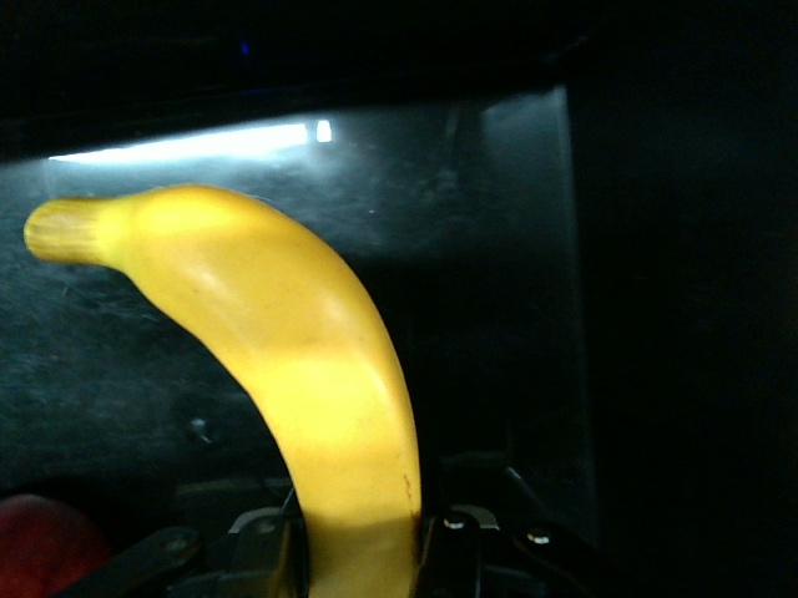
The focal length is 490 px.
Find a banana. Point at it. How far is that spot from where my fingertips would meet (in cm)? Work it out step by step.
Where the fingertips would meet: pixel (372, 487), depth ≈ 16.4 cm
Banana: pixel (312, 375), depth ≈ 11.9 cm
Forward = object depth - fingertip depth = 11.9 - 16.4 = -4.5 cm
Right of the fingertips ≈ -1.2 cm
Down from the fingertips ≈ -4.5 cm
Total distance = √(forward² + right² + down²) = √((-4.5)² + (-1.2)² + (-4.5)²) = 6.5 cm
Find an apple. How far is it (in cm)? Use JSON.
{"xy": [36, 543], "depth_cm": 13.7}
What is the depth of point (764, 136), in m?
0.110
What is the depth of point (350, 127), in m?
0.165
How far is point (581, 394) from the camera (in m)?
0.203
